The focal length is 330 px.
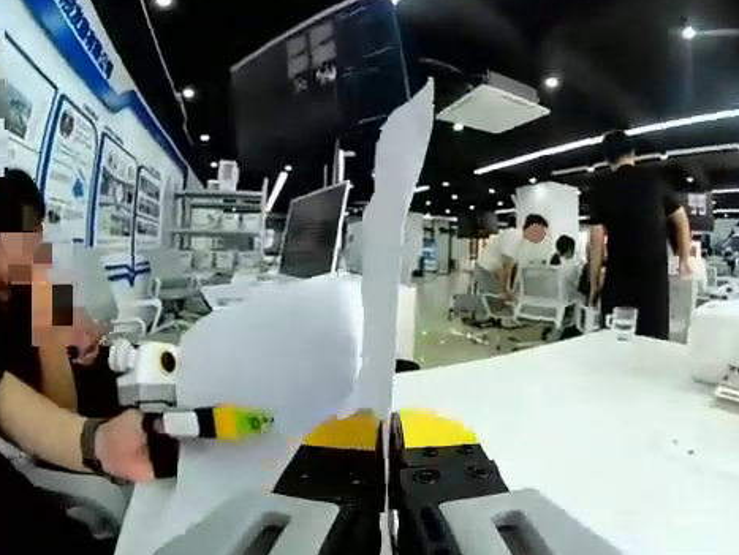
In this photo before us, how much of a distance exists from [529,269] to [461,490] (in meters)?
3.11

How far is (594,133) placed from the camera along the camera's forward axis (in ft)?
10.85

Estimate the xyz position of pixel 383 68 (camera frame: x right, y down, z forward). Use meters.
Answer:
(0.024, -0.431, 0.593)

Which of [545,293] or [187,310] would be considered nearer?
[545,293]

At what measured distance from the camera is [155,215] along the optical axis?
11.454ft

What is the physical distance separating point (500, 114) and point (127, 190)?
12.416 feet

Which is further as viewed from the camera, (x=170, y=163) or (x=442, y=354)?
(x=170, y=163)

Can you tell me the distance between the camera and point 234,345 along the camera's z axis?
0.942 ft

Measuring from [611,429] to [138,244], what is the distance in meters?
3.87

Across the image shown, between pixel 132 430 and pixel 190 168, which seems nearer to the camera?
pixel 132 430

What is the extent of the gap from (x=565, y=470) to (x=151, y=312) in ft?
6.71

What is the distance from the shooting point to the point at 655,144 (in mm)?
3127

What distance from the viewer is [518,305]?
2853 mm

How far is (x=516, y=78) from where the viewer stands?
8.597 feet

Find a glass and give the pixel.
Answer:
(621,323)

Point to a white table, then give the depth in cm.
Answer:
(594, 432), 34.4 cm

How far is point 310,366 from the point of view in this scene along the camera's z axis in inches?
10.57

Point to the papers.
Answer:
(396, 225)

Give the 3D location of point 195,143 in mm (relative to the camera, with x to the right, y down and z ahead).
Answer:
(-2783, -2076, 4456)

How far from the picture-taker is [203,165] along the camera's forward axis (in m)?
4.92
